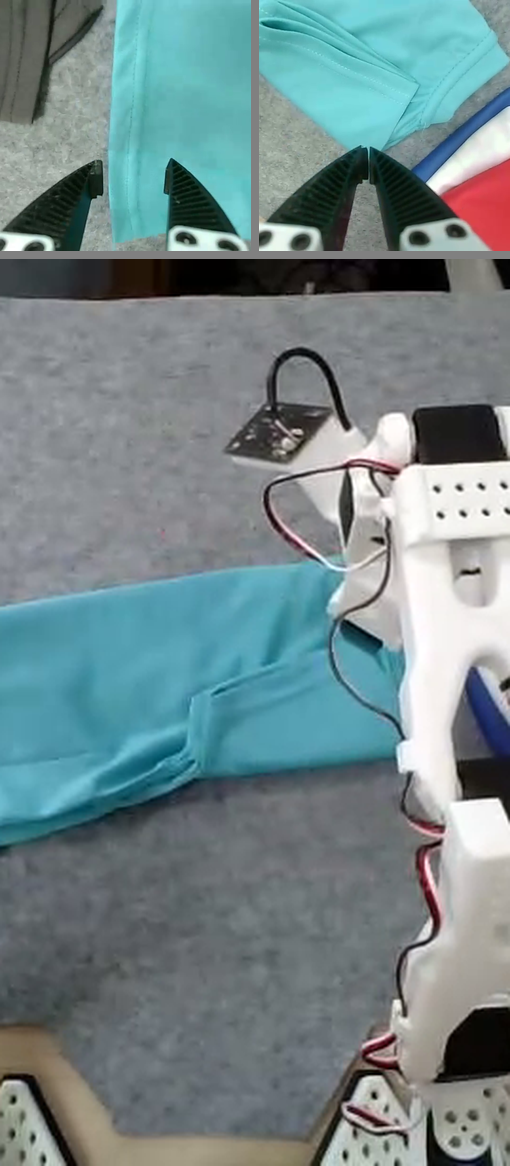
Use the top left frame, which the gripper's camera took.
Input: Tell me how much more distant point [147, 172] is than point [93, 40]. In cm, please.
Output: 2.9 cm.
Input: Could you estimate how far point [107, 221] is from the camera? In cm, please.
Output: 16.9 cm.
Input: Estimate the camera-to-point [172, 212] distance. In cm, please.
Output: 9.0 cm.
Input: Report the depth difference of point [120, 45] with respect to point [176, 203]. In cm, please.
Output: 3.0 cm.
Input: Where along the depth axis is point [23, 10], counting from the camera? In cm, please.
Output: 10.5 cm.
